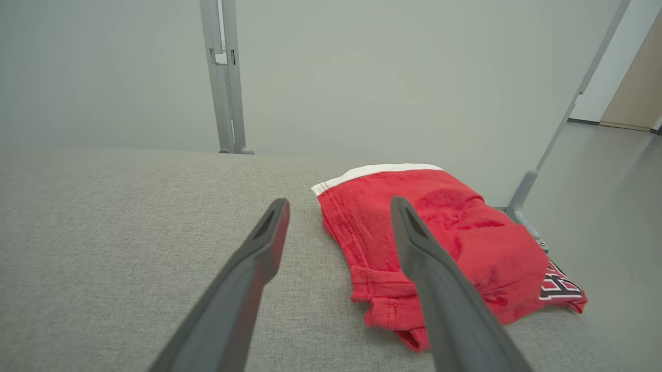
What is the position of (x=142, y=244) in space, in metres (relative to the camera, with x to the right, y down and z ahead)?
(-0.177, 0.056, 0.237)

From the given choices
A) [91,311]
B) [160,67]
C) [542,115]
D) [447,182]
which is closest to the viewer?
[91,311]

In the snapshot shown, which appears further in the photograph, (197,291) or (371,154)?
(371,154)

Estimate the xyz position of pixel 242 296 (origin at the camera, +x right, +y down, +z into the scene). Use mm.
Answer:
(-23, 30, 68)

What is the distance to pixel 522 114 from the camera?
0.732 m

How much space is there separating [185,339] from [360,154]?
726 mm

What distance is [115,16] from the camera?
0.521 m

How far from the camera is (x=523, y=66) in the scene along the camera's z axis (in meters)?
0.650

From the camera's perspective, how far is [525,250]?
18.8 cm

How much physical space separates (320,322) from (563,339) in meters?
0.218

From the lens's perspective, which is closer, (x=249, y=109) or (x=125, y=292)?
(x=125, y=292)

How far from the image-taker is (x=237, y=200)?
30.4cm

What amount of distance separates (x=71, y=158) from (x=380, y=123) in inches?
25.62

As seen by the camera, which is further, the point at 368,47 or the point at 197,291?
the point at 368,47

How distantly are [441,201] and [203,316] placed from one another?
236 mm

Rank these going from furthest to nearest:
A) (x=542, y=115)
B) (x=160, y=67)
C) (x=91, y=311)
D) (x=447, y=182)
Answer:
(x=542, y=115) > (x=160, y=67) > (x=447, y=182) > (x=91, y=311)

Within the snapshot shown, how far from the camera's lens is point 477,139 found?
2.535ft

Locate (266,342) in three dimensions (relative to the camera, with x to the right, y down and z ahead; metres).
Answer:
(-0.045, 0.114, 0.182)

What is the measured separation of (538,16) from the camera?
0.583m

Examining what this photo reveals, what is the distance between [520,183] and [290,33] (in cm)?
91.3

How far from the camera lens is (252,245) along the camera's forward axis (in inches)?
3.29

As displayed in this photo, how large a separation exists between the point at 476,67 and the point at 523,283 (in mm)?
648

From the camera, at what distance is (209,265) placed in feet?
0.743
